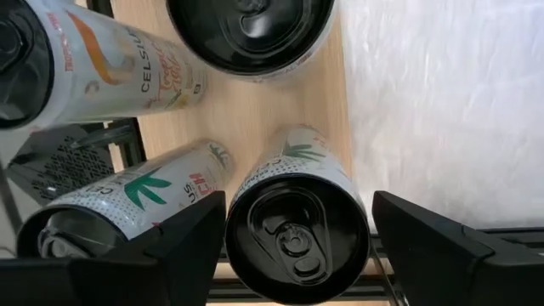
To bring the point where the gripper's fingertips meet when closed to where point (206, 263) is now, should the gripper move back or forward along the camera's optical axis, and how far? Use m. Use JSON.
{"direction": "back", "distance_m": 0.026}

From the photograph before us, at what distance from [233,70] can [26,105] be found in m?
0.085

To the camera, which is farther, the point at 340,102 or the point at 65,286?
the point at 340,102

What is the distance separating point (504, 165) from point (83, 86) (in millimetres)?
322

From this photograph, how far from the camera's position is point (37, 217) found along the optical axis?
4.51 inches

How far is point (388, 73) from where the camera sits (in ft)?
0.824

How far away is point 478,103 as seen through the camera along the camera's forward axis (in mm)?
243

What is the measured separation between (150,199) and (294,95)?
0.141m

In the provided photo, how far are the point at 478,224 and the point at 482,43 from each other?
0.547 feet

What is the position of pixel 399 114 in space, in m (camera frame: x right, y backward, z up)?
(0.117, -0.256, 0.039)

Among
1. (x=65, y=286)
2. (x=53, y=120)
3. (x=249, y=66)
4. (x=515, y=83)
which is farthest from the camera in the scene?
(x=515, y=83)

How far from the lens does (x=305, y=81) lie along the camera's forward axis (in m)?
0.225

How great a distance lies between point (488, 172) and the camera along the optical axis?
0.252m

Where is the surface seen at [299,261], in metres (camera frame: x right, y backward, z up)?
(0.009, -0.098, -0.038)

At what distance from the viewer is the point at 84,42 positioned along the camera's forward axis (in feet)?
0.368

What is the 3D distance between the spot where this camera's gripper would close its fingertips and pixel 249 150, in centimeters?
14.3

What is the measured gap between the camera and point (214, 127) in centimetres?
24.5

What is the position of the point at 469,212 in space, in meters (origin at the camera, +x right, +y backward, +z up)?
(0.187, -0.262, -0.055)

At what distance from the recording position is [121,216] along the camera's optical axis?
0.116 metres

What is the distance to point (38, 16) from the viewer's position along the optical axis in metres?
0.098

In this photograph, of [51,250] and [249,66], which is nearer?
[249,66]

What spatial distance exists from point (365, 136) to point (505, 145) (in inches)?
4.81

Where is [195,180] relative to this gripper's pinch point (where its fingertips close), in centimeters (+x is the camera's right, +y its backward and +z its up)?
(-6.1, -6.9, 0.3)

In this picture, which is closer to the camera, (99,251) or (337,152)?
(99,251)

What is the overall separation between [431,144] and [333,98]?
0.109 m

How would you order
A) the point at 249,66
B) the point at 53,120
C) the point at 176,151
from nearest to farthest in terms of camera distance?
the point at 249,66
the point at 53,120
the point at 176,151

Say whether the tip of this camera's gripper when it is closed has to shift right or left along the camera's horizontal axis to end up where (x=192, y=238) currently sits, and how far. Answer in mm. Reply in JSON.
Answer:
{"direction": "left", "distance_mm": 32}
